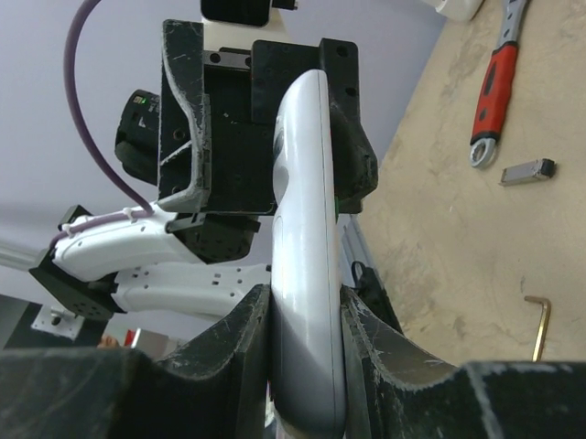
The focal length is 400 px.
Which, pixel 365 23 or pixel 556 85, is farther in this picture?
pixel 365 23

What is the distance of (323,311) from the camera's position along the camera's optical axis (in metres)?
0.118

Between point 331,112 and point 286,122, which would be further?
point 331,112

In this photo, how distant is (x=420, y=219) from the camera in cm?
48.6

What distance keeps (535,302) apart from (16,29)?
0.789 m

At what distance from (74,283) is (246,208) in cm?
34.2

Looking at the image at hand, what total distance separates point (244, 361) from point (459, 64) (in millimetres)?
551

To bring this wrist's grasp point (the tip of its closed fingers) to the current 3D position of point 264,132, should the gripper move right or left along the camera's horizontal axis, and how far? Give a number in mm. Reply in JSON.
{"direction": "left", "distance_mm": 21}

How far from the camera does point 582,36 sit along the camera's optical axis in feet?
1.017

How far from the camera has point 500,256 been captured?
1.067 feet

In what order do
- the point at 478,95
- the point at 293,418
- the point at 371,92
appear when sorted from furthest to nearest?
1. the point at 371,92
2. the point at 478,95
3. the point at 293,418

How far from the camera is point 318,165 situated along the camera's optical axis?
0.471 feet

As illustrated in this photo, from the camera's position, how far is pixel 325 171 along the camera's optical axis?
14.2 cm

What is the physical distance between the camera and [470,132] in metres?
0.436

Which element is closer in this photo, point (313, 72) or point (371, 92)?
point (313, 72)

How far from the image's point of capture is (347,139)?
171mm

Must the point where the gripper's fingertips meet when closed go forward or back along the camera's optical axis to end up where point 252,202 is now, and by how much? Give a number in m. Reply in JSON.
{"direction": "forward", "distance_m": 0.074}

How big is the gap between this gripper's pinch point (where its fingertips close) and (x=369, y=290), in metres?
0.420

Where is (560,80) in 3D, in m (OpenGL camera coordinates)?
(0.223, 0.116, -0.319)

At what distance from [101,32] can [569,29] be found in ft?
2.074

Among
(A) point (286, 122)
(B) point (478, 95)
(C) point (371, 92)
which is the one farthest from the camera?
(C) point (371, 92)

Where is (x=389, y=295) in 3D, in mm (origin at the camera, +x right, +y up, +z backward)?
(124, -98, -504)

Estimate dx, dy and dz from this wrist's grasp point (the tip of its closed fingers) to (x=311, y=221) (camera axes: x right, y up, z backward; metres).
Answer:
(0.002, 0.027, 0.015)

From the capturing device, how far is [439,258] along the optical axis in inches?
16.41

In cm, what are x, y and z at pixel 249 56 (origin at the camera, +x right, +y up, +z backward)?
(-2.5, 9.6, -23.6)

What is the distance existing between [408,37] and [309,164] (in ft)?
1.958

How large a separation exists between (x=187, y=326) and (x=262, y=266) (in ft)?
1.488
